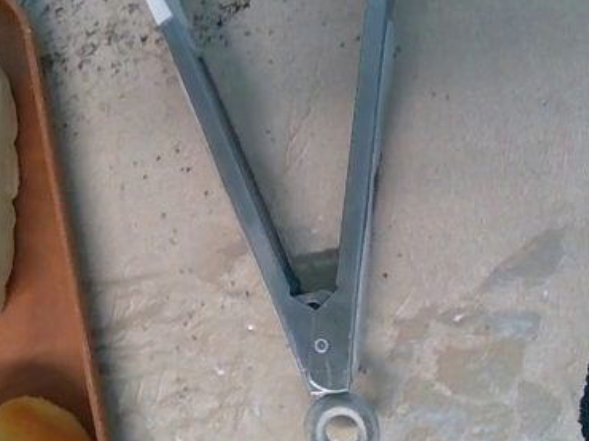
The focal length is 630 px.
<question>What's the camera's distance to point (x=301, y=341), in mm?</question>
<answer>205</answer>
<question>What's the as-the-crow-flies distance from point (x=226, y=174) to point (x=459, y=19), in mm?</question>
<answer>102</answer>
<question>How far off is point (x=223, y=137) from whoever took this picture, in mm?</question>
<answer>212</answer>
<question>How far into the scene is point (x=459, y=19), counting from the camera, in mm?</question>
<answer>226</answer>
<question>is the camera less than 92 mm away from point (x=500, y=296)</question>
<answer>nope</answer>
